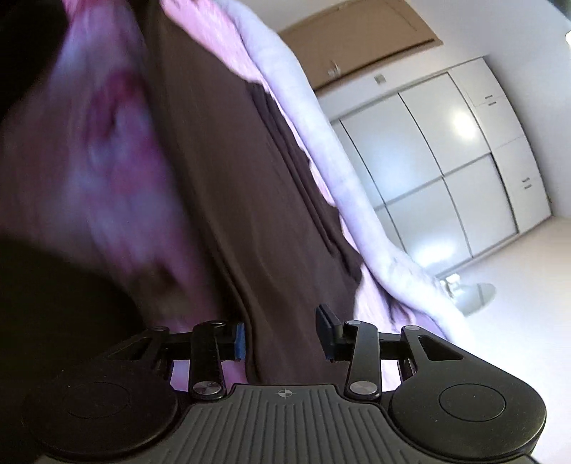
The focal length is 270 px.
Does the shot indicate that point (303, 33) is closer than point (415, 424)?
No

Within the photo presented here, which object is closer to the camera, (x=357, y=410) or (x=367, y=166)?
(x=357, y=410)

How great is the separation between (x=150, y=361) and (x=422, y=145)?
8.236 ft

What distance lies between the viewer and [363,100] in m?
2.045

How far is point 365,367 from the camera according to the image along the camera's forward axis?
6.7cm

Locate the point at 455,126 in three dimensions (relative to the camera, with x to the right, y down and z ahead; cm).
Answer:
(154.4, -113.3, 191.4)

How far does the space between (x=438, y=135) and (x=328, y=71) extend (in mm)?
1152

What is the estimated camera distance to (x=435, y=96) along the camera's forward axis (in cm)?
188.4

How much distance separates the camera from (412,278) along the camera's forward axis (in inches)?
38.18

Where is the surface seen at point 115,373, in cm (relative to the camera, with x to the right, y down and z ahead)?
(-4.7, 3.4, 5.5)

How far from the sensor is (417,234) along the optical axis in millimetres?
2225

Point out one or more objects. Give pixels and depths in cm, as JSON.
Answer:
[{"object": "duvet", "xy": [321, 150], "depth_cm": 95.5}]

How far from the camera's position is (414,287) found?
955 mm

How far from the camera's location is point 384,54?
182.2 cm

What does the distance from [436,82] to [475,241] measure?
1557 millimetres

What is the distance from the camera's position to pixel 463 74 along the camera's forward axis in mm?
1734

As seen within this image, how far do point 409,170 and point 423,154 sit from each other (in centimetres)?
20.3

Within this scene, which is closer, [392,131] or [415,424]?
[415,424]
